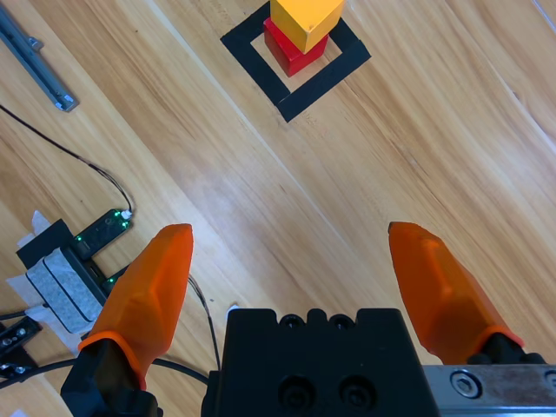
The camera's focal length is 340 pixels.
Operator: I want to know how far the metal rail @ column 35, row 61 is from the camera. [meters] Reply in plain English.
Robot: From the viewpoint of this photo, the metal rail @ column 35, row 61 is 0.305 m away.
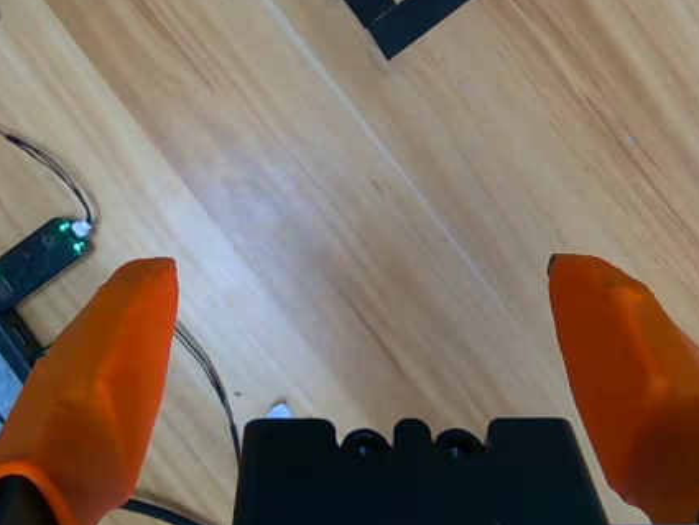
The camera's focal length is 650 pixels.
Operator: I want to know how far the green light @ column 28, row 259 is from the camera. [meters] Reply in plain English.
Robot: From the viewpoint of this photo, the green light @ column 28, row 259 is 0.317 m away.
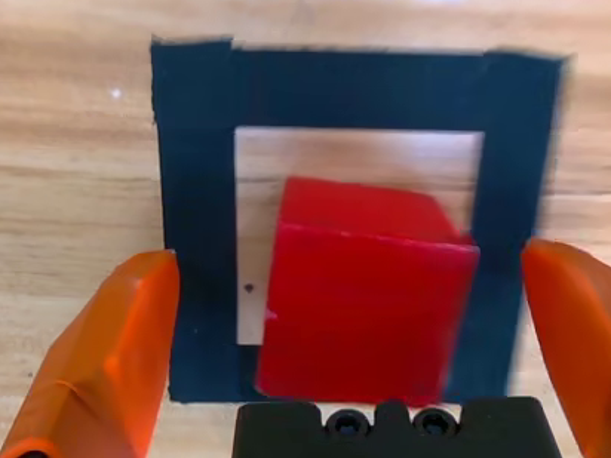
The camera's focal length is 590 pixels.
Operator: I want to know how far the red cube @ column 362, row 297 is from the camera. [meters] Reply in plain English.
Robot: From the viewpoint of this photo, the red cube @ column 362, row 297 is 0.111 m away.
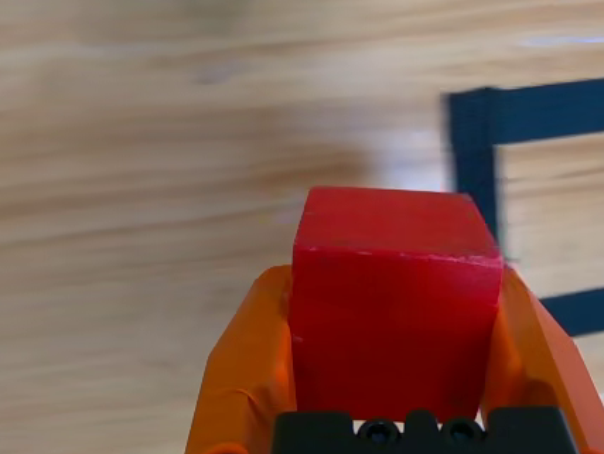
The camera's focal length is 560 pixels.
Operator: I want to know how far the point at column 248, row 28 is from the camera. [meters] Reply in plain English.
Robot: From the viewpoint of this photo, the point at column 248, row 28 is 0.188 m away.
